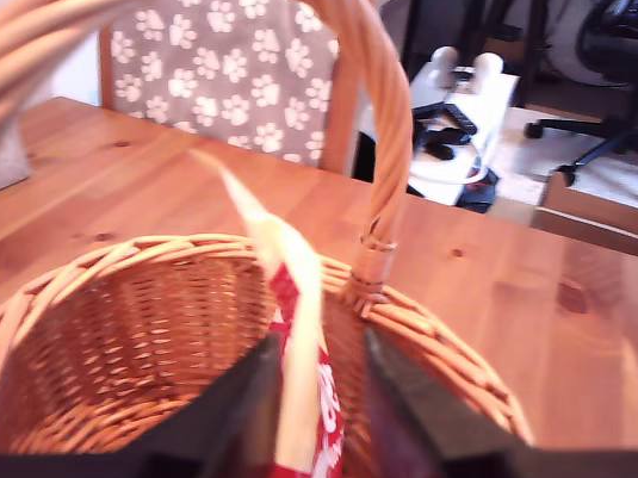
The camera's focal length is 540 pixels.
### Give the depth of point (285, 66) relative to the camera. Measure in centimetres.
53.9cm

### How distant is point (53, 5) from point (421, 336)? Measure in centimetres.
17.3cm

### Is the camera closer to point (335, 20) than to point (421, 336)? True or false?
true

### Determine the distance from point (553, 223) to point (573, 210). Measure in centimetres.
8.1cm

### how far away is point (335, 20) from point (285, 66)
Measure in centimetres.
40.6cm

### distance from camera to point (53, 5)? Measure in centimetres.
10.9cm

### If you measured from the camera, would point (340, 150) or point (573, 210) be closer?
point (340, 150)

